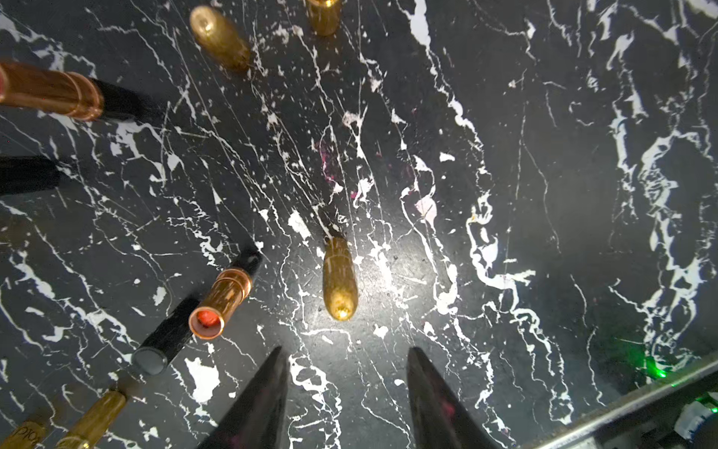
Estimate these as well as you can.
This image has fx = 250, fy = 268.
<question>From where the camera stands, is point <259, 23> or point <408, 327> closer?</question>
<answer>Point <259, 23> is nearer the lens.</answer>
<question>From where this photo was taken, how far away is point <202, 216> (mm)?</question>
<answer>It's roughly 166mm from the lens.</answer>
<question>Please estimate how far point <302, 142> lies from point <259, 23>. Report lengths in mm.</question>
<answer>Straight line: 66mm.</answer>
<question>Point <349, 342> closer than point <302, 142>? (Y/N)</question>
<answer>N</answer>
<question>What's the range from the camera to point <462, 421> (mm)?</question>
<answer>About 64mm.</answer>
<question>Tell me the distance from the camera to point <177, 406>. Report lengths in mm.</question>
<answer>Close to 202mm.</answer>
